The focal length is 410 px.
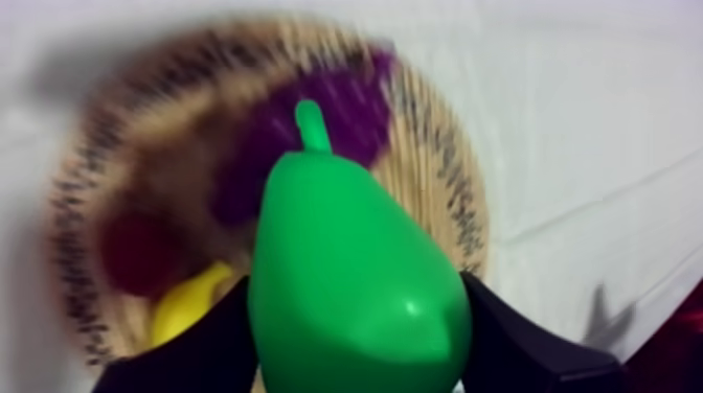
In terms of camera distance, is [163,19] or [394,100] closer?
[163,19]

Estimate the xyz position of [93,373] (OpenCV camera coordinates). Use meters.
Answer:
(-0.198, 0.134, 0.243)

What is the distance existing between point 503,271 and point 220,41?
30.3 cm

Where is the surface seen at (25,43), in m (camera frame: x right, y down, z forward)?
(-0.225, -0.108, 0.196)

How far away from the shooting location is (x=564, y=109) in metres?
0.351

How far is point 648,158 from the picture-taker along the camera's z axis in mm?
416

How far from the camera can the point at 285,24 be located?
0.833ft

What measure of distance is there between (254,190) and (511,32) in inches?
10.08

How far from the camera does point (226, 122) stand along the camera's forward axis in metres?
0.249

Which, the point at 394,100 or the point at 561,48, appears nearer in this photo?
the point at 394,100

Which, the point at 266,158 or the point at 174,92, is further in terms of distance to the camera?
the point at 266,158

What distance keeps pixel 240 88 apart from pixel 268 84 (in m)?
0.019

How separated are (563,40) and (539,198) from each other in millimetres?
162

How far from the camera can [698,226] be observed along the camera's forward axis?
19.62 inches

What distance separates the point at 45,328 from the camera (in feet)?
0.751

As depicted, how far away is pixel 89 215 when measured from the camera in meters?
0.223

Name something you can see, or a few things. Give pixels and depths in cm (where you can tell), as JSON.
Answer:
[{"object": "board", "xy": [439, 178], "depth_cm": 30.2}, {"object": "grapes", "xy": [345, 110], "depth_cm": 27.4}, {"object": "banana", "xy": [188, 306], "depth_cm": 24.0}, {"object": "red fruit", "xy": [140, 252], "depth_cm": 24.1}, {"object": "pear", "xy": [350, 282]}]

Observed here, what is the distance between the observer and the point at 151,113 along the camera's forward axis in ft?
0.750
